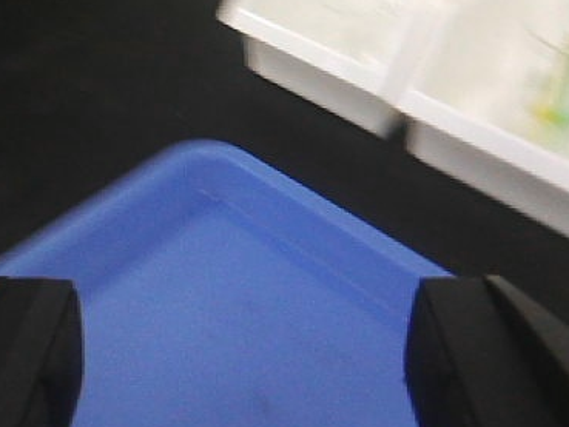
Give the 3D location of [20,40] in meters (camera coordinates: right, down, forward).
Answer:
(-0.231, -0.151, 0.651)

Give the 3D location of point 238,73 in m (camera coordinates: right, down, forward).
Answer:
(-0.039, -0.118, 0.636)

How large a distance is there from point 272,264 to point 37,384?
39.0 centimetres

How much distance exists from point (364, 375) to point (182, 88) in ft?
0.958

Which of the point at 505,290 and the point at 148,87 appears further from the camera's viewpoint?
the point at 148,87

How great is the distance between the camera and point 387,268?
18.06 inches

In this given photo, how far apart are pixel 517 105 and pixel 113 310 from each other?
346 mm

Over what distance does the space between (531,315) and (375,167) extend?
18.26 inches

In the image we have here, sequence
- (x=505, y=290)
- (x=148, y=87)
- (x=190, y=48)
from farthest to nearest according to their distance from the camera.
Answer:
(x=190, y=48) → (x=148, y=87) → (x=505, y=290)

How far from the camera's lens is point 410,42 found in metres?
0.527

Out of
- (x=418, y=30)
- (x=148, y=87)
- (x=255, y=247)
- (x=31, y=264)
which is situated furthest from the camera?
(x=148, y=87)

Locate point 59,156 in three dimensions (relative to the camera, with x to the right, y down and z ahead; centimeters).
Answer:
(-16.3, -4.1, 54.7)

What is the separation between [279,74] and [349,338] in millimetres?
252

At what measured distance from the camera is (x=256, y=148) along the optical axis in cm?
56.8

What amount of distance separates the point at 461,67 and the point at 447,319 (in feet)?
1.748

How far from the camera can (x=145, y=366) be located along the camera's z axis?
0.428m

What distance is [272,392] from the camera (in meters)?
0.422

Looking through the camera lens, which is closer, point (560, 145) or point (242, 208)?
point (242, 208)

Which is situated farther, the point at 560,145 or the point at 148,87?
the point at 148,87

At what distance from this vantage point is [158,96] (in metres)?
0.607

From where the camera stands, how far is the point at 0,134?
1.842ft

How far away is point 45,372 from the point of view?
0.099 m

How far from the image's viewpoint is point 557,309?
1.579 feet
